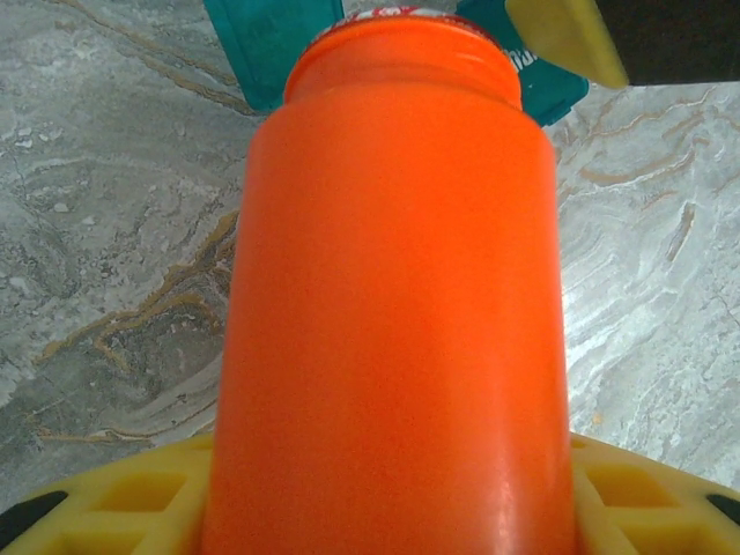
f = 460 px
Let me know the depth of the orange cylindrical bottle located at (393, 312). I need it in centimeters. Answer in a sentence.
The orange cylindrical bottle located at (393, 312) is at a depth of 5.3 centimeters.
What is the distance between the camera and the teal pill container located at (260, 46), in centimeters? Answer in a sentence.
The estimated depth of the teal pill container located at (260, 46) from the camera is 9.3 centimeters.
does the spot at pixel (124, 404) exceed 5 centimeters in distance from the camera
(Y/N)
Y
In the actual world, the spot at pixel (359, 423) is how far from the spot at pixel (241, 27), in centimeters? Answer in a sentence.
Measured point to point, the spot at pixel (359, 423) and the spot at pixel (241, 27) are 7.9 centimeters apart.
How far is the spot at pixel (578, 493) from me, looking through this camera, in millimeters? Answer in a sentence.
Seen from the camera, the spot at pixel (578, 493) lies at a depth of 61 millimeters.
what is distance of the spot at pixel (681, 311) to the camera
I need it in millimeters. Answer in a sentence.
From where the picture was taken, the spot at pixel (681, 311) is about 170 millimeters away.
